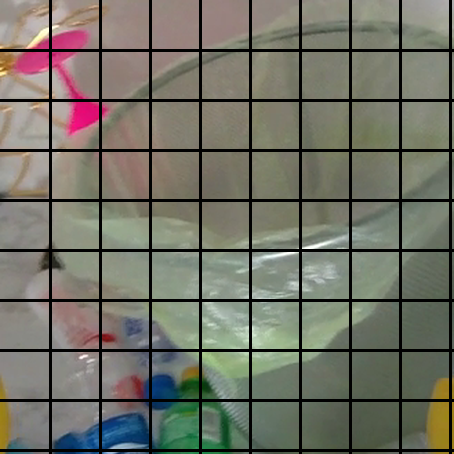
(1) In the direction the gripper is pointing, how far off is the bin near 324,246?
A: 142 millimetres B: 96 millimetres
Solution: A
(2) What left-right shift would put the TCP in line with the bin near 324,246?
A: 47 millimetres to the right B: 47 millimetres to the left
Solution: A
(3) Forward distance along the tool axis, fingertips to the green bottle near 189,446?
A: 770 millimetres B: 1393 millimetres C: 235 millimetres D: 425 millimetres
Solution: C
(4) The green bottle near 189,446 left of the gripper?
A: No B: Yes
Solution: B
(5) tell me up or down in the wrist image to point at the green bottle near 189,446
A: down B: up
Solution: A
